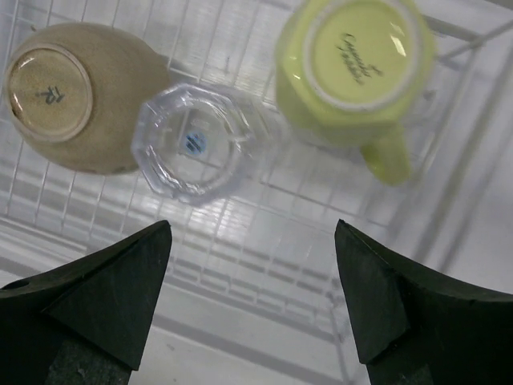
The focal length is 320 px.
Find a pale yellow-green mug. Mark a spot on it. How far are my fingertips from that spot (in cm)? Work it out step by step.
Where the fingertips would meet: pixel (251, 230), depth ≈ 14.9 cm
Pale yellow-green mug: pixel (355, 58), depth ≈ 12.8 cm
Ahead = object depth − fingertip depth = 12.8 − 14.9 = -2.1 cm
Right of the fingertips ≈ 4.3 cm
Down from the fingertips ≈ -7.3 cm
Distance = √(ahead² + right² + down²) = √((-2.1)² + 4.3² + (-7.3)²) = 8.7 cm
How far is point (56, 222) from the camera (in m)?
0.325
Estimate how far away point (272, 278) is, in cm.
31.4
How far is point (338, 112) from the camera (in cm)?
13.4
